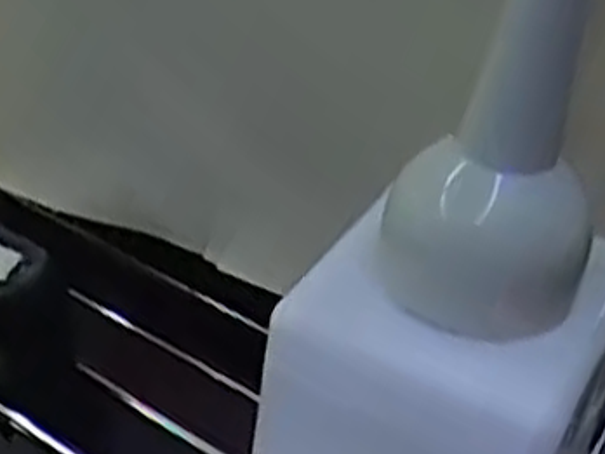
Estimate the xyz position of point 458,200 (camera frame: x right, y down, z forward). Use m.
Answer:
(0.066, -0.011, 0.501)

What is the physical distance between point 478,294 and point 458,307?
0.011 meters

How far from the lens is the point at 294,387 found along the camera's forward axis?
511 mm

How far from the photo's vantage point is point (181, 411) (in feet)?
2.412

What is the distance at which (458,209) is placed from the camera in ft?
1.660

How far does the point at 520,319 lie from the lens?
20.28 inches

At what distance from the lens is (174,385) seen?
73.9 cm

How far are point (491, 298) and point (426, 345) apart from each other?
0.037m

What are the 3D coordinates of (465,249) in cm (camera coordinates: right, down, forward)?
(6.8, 1.0, 50.0)

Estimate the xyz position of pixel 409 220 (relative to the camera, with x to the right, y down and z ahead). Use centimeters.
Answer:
(4.6, -0.3, 50.8)

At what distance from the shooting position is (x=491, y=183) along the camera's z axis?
485 mm

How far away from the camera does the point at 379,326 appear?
497mm

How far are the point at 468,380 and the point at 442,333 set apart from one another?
2.3 cm

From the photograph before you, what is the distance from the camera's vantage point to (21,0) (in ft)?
2.305

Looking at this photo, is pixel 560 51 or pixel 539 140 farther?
pixel 539 140

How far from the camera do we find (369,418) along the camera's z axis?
50.7 centimetres

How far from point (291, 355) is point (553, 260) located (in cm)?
11.9

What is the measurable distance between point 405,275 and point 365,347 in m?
0.037

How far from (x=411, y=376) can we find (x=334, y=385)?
0.034m
